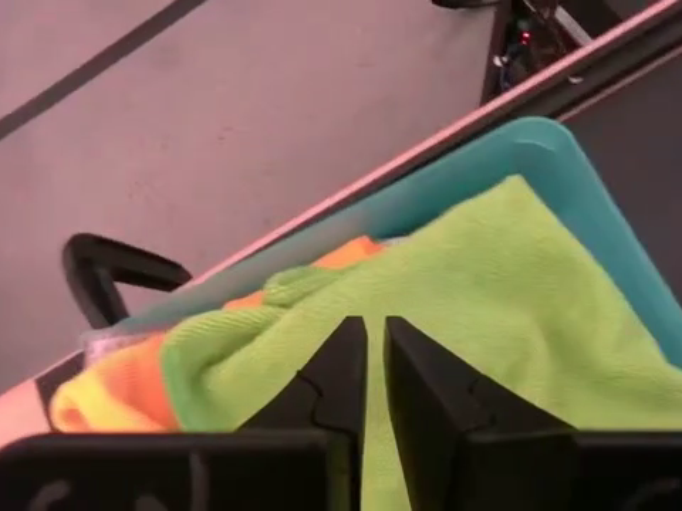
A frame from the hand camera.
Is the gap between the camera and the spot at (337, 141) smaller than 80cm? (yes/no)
no
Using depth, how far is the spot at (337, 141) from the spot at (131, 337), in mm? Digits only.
1040
